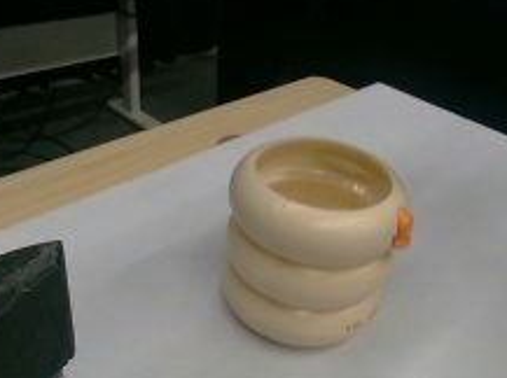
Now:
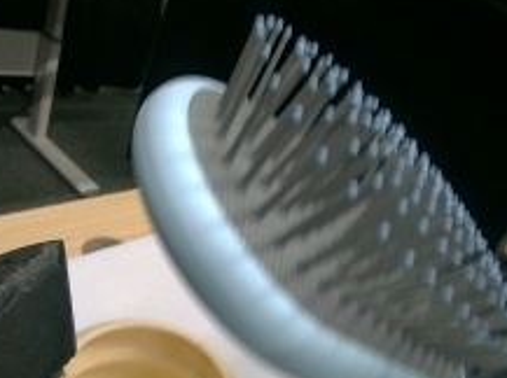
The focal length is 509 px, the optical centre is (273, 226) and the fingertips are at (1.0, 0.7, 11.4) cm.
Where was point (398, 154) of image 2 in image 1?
out of view
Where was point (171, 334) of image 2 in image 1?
[326, 143]
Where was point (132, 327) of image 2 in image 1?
[292, 141]
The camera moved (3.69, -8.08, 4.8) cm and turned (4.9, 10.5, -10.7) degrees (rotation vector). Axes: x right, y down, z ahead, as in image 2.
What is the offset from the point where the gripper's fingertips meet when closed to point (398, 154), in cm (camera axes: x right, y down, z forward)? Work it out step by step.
Same point in image 1: out of view, so can't triangulate
Estimated depth ≈ 11.4 cm
Right of the camera = (x − centre x) × depth ÷ focal length = (398 − 273) × 11.4 ÷ 509 = 2.8 cm
Down from the camera = (y − centre y) × depth ÷ focal length = (154 − 226) × 11.4 ÷ 509 = -1.6 cm
Offset = (right, down, depth) − fingertips = (2.8, -1.6, 11.4) − (1.0, 0.7, 11.4) = (1.8, -2.3, 0.0) cm
Would closing now pinch that exact spot? no
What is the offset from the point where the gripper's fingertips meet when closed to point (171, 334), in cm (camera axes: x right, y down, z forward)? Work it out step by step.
Same point in image 1: (326, 143)
Lens distortion: small
Corrected for the turn = (326, 143) rotated by (-4.9, -10.5, 10.7) degrees = (243, 190)
Shift in y = 190 − 334 = -144 px
Pixels from centre = 190 − 226 = -36 px
Depth = (focal length × move down − pixels from centre × move ahead) ÷ shift = (509 × (-8.08) − (-36) × 4.8) ÷ (-144) = (-4112.72 − (-172.8)) ÷ (-144) = -3939.92 ÷ (-144) = 27.4 cm
Right of the camera = (x − centre x) × depth ÷ focal length = (171 − 273) × 27.4 ÷ 509 = -5.5 cm
Down from the camera = (y − centre y) × depth ÷ focal length = (334 − 226) × 27.4 ÷ 509 = 5.8 cm
Offset = (right, down, depth) − fingertips = (-5.5, 5.8, 27.4) − (1.0, 0.7, 11.4) = (-6.5, 5.1, 16.0) cm
Would closing now pinch that exact spot? no
